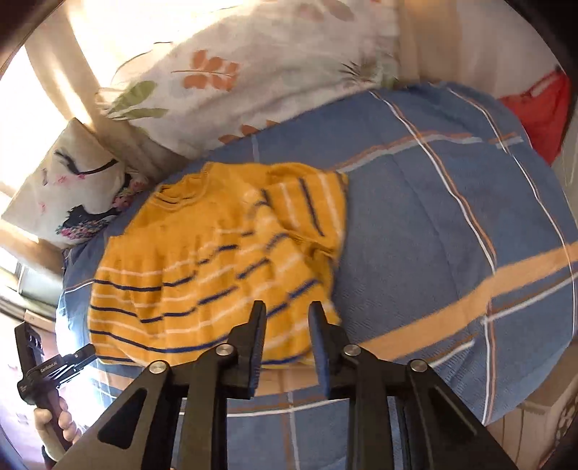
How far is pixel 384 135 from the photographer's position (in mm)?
258

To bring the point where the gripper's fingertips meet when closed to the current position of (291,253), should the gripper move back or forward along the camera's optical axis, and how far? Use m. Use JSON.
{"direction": "forward", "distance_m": 0.065}

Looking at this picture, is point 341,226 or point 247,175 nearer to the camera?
point 341,226

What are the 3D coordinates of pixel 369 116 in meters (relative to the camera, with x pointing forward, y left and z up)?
(0.280, -0.128, 0.195)

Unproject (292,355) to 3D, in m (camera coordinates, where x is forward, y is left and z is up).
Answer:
(0.168, -0.005, -0.093)

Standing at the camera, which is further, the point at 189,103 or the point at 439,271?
the point at 189,103

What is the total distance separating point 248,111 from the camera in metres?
0.332

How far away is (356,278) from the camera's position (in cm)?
21.0

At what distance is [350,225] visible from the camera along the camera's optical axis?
0.233 m

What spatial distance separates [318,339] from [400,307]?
138 mm

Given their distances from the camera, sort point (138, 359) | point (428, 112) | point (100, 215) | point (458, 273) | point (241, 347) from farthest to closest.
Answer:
point (100, 215), point (428, 112), point (138, 359), point (458, 273), point (241, 347)

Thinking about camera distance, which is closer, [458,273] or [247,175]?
[458,273]

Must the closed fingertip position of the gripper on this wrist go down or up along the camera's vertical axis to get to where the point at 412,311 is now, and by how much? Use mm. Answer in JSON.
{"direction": "down", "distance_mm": 28}

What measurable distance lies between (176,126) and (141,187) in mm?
189

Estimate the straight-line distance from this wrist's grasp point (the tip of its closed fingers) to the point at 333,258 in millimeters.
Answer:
104

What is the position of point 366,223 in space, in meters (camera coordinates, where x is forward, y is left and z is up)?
(0.227, -0.088, 0.021)

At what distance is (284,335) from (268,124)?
348 mm

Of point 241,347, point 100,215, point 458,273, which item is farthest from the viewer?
point 100,215

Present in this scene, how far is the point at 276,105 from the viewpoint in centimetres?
33.4

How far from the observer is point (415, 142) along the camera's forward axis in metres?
0.237

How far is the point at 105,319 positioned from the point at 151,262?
13.6 cm

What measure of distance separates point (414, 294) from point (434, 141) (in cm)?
21.0

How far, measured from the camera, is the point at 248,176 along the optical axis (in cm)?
26.9

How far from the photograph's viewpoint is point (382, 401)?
4.9 cm

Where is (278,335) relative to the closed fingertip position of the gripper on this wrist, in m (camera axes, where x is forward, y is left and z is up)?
(0.044, 0.007, -0.040)

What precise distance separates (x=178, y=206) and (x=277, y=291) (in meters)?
0.223

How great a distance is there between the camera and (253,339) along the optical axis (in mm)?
85
